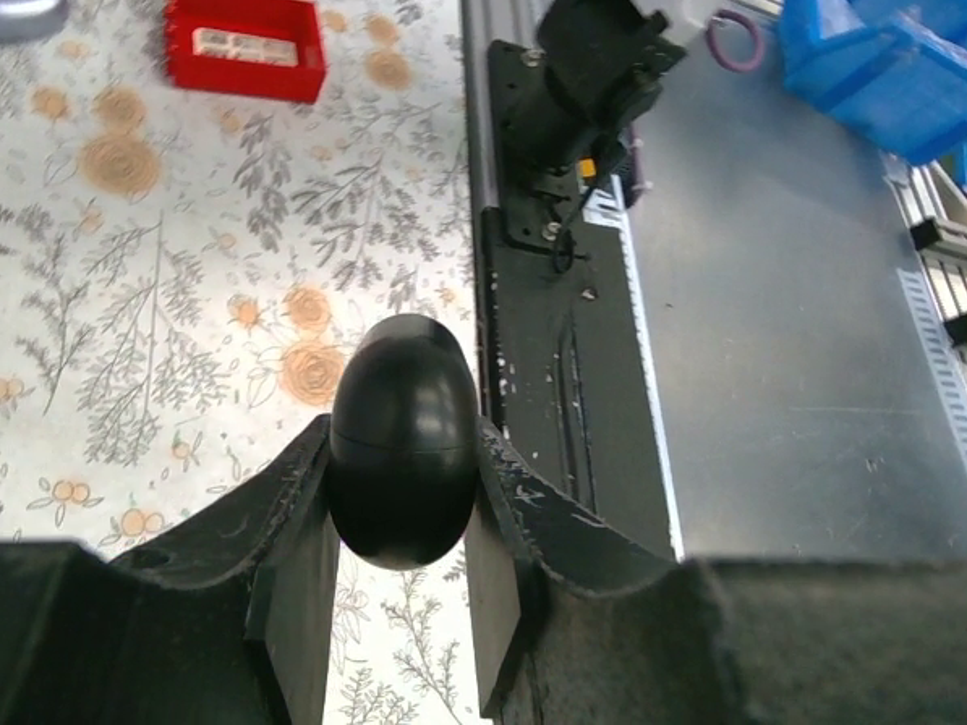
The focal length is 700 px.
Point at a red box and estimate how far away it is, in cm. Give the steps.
Position in the image: (204, 5)
Endpoints: (164, 30), (323, 53)
Size in pixels = √((323 − 164)² + (53 − 30)²) = 161 px
Physical size ≈ 10.4 cm
Depth = focal length × physical size ÷ size in pixels = 700 × 10.4 ÷ 161 = 45.2 cm
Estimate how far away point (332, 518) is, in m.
0.109
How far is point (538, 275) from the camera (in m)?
0.503
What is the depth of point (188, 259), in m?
0.409
